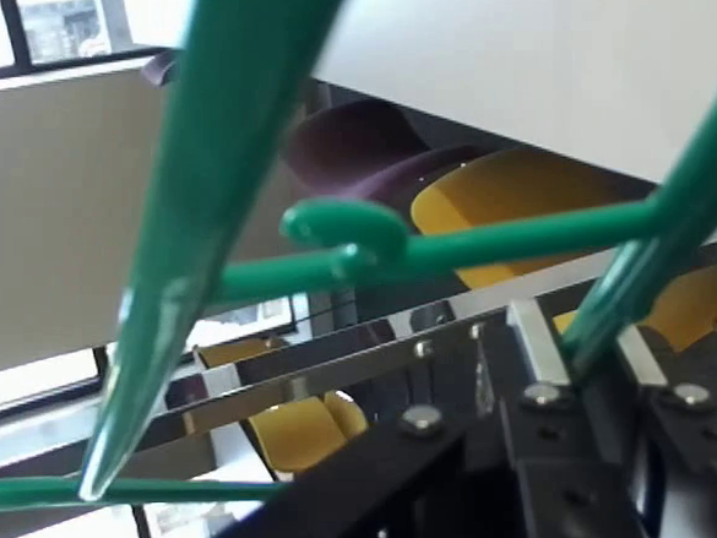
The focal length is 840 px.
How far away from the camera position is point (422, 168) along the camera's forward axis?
4.422ft

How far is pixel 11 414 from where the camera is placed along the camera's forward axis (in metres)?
3.948

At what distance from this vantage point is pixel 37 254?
11.585 ft

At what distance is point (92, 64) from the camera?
3.578 meters

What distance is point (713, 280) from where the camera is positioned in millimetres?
833

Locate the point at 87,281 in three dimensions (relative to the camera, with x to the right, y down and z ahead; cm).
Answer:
(-114.6, 5.1, 364.0)

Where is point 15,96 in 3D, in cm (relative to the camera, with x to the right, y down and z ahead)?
(-133.7, -67.9, 335.2)

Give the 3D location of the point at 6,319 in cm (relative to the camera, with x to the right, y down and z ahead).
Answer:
(-144.9, 20.6, 356.0)

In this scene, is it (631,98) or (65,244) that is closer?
(631,98)

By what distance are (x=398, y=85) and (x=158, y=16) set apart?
1697 millimetres

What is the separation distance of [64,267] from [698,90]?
10.851 feet

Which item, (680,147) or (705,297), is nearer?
(680,147)

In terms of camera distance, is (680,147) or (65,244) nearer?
(680,147)

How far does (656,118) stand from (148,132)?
312.6cm

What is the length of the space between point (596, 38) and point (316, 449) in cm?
209.2

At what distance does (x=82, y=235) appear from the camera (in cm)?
358.0

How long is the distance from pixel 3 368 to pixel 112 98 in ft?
4.010

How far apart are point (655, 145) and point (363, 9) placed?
0.596 m

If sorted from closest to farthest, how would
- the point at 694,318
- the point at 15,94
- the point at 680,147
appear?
the point at 680,147, the point at 694,318, the point at 15,94

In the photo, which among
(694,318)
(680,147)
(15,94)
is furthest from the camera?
(15,94)

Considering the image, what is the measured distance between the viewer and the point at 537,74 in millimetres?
825

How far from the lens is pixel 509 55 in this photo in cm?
86.3

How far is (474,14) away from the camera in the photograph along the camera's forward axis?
2.973 feet
